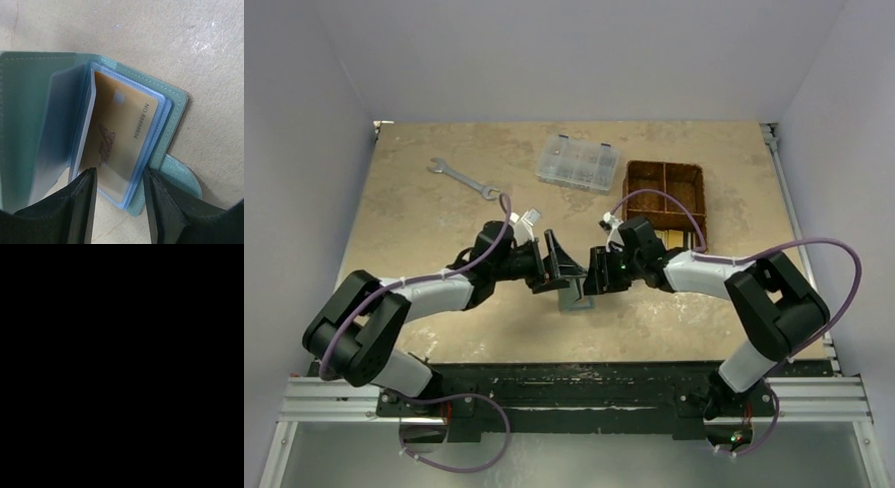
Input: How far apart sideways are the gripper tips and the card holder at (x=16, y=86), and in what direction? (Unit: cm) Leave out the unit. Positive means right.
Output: -4.8
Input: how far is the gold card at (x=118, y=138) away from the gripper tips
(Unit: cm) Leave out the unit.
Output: 3.0
